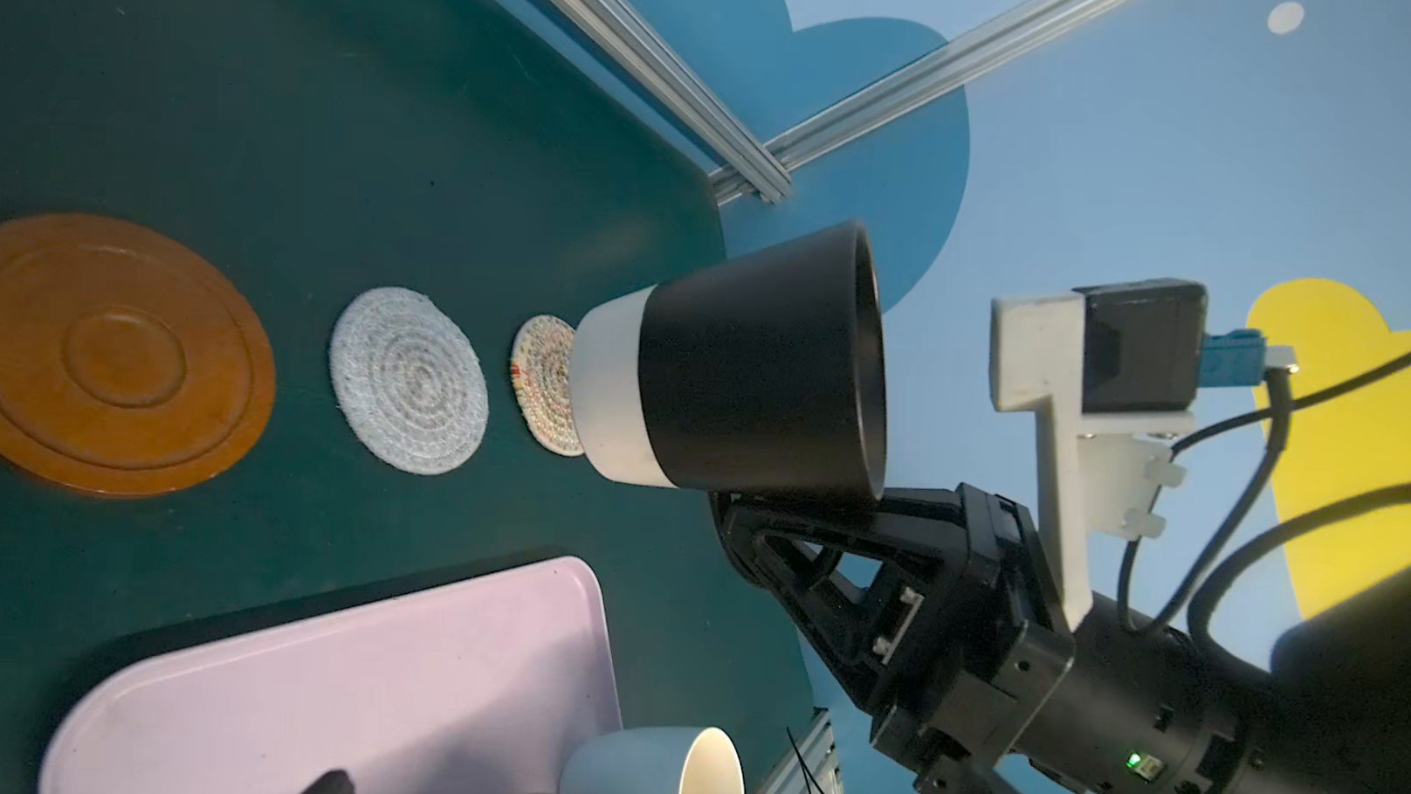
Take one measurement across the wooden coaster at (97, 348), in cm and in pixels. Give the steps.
Actual size ≈ 10.4 cm
Edges: (52, 479), (146, 228)
Size in pixels = √((146 - 52)² + (479 - 228)²) = 268 px
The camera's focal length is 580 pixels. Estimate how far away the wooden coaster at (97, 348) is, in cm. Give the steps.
Distance = focal length · actual size / size in pixels = 580 · 10.4 / 268 = 22.5 cm
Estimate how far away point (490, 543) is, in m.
0.385
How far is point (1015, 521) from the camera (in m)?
0.208
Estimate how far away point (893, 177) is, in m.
0.731
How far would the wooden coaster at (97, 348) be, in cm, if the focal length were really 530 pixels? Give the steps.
Distance = focal length · actual size / size in pixels = 530 · 10.4 / 268 = 20.6 cm
